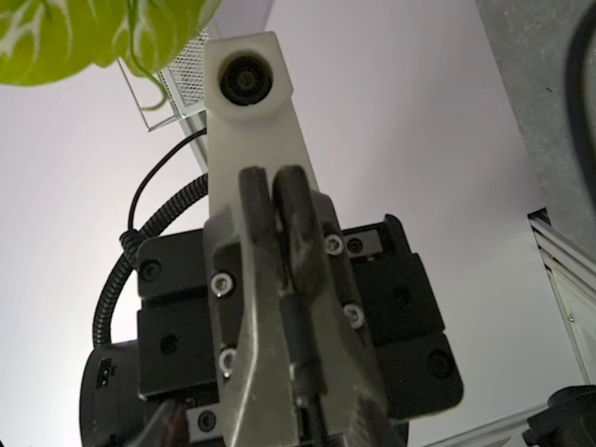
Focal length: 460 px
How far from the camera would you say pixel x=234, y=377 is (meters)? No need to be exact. 0.13 meters
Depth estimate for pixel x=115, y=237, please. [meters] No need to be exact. 0.68 meters
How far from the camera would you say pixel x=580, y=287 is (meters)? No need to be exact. 0.60 meters
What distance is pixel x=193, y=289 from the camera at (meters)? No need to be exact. 0.16 meters
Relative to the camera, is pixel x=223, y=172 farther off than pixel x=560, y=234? No
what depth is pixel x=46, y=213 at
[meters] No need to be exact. 0.67 meters
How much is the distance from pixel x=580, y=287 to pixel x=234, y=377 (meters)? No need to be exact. 0.60 meters
